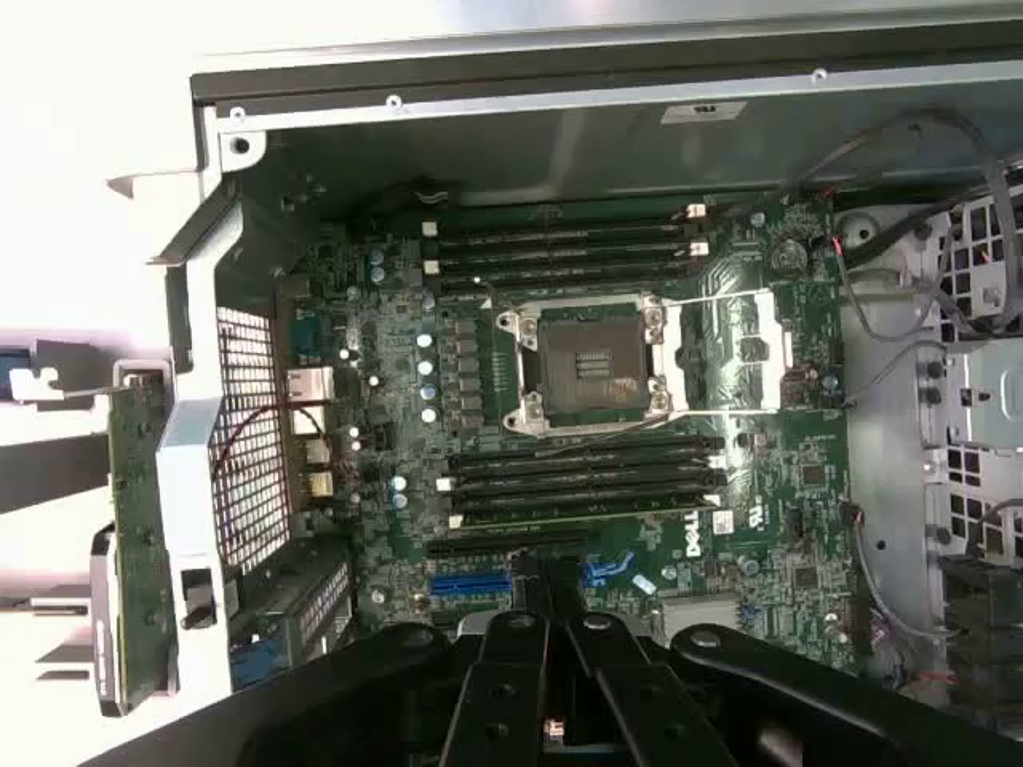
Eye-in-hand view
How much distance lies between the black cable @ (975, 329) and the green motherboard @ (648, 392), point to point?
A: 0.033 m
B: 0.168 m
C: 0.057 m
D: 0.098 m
B
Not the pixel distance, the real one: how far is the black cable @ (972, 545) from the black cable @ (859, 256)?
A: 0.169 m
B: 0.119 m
A
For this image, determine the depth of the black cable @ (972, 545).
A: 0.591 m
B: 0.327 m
B
